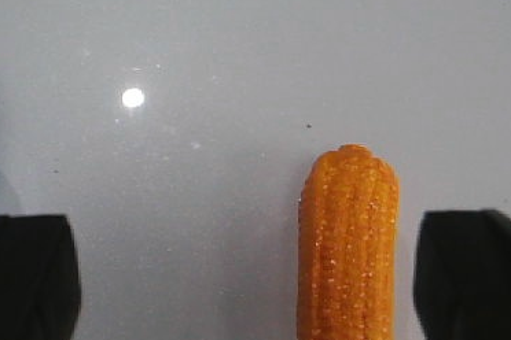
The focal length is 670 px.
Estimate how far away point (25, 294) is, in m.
0.086
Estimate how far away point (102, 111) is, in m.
0.389
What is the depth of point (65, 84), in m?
0.399
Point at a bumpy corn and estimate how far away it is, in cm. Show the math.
Pixel: (346, 281)
Opposite edges: (298, 284), (393, 286)
Span in pixels = √((393 - 298)² + (286 - 284)²) = 95 px
Actual span ≈ 4.1 cm
Distance from the camera = focal length · actual span / span in pixels = 670 · 4.1 / 95 = 28.9 cm
